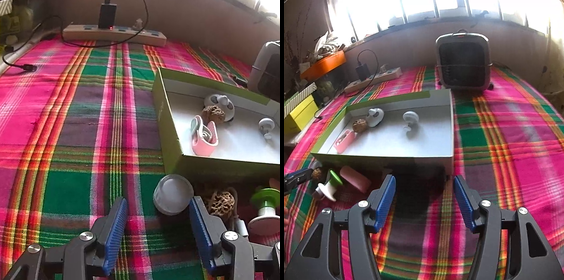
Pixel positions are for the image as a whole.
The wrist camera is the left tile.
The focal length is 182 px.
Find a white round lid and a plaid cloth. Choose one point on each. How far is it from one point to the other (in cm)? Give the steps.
White round lid: pixel (173, 194), depth ≈ 12.4 cm
Plaid cloth: pixel (70, 131), depth ≈ 15.7 cm
Difference in the image plane ≈ 10.7 cm
Depth difference = 15.7 - 12.4 = 3.3 cm
Straight-line distance = √(difference in the image plane² + depth difference²) = √(10.7² + 3.3²) = 11.2 cm
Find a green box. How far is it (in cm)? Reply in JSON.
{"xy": [168, 131], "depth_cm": 15.4}
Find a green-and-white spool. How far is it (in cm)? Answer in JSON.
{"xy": [266, 208], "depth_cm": 12.8}
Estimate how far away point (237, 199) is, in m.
0.154
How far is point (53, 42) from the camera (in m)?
0.306
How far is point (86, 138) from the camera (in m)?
0.157
